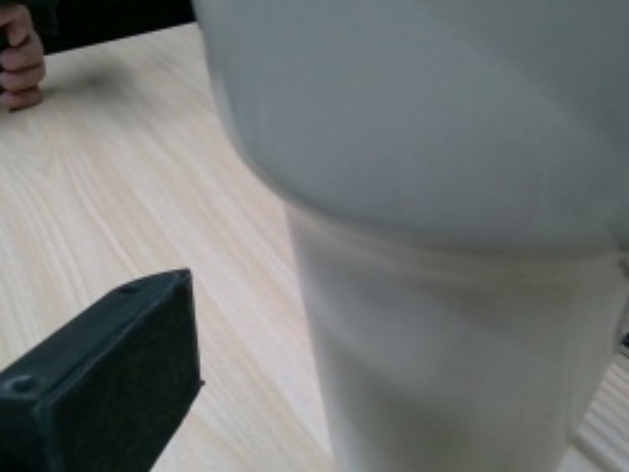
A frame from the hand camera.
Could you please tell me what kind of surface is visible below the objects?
A light wood-grain tabletop.
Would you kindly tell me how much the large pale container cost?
Sorry, I can't tell its price from the photo.
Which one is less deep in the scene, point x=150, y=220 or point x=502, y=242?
point x=502, y=242
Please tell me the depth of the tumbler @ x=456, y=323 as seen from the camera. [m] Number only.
0.088
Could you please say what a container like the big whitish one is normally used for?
Usually for holding liquids or other contents.
